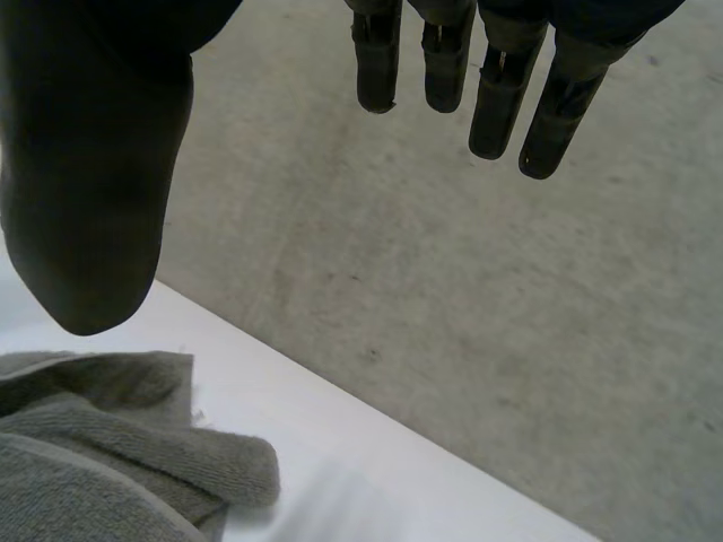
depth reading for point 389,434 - 0.650 metres.
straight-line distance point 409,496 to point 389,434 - 0.110 metres.
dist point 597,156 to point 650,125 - 0.071 metres.
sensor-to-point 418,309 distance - 0.673 metres.
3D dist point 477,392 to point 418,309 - 0.149 metres.
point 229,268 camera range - 0.754 metres.
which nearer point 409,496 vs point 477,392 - Point 409,496.
